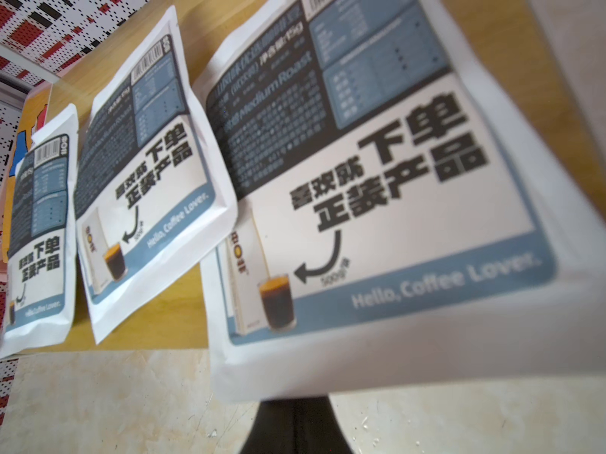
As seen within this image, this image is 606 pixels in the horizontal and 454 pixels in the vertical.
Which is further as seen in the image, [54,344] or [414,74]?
[54,344]

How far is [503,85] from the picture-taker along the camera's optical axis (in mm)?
71

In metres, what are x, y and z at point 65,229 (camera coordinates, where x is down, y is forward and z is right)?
(0.001, 0.132, -0.129)

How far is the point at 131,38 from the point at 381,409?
1.025 ft

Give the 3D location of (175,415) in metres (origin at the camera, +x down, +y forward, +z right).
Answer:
(0.206, 0.293, -0.150)

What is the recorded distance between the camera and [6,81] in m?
0.484

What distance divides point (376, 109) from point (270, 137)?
3.6cm

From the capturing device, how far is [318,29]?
8.7 centimetres

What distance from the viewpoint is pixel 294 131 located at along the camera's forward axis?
0.084 m

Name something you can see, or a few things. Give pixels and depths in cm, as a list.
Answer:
- dark grey panel [278,114]: 8.8 cm

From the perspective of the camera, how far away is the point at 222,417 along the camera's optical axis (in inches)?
10.56

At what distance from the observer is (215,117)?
0.104 m

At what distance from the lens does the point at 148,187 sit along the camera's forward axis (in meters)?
0.099

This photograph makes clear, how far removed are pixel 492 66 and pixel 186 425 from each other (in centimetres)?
37.8

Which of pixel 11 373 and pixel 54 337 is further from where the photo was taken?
pixel 11 373

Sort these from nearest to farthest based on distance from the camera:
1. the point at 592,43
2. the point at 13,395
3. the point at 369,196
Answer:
the point at 369,196 → the point at 592,43 → the point at 13,395

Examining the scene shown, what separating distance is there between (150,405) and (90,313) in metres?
0.281

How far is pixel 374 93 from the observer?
7.4cm
